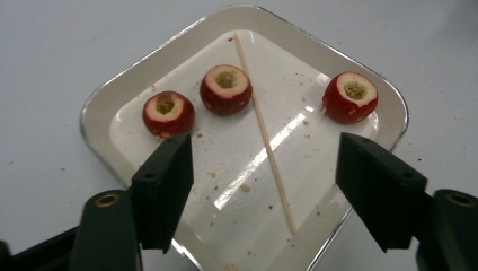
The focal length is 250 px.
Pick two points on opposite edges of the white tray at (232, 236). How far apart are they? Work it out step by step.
True span ≈ 15.4 cm
Edge pixels: (132, 65), (348, 211)
Apparent span = √((348 − 132)² + (211 − 65)²) = 261 px
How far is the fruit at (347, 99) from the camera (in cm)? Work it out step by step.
True span ≈ 3.1 cm
Edge pixels: (331, 116), (368, 79)
Apparent span = √((368 − 331)² + (116 − 79)²) = 52 px
Distance = focal length × true span / apparent span = 250 × 3.1 / 52 = 14.9 cm
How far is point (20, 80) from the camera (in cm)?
17.4
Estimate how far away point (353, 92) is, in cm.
14.8
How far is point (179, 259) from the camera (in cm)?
12.1
